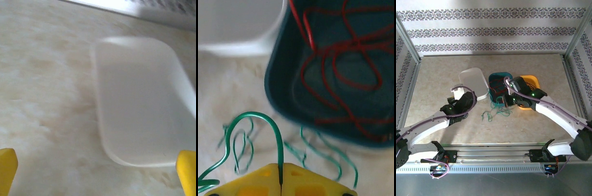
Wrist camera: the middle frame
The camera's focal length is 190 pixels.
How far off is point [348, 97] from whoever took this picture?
The camera is 25.3 cm from point [348, 97].
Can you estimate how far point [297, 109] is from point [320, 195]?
They're about 18.9 cm apart.
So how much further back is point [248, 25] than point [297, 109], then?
Something like 4.3 cm.
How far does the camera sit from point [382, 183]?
I'd estimate 23.2 cm.
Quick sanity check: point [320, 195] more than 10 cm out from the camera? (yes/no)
No.
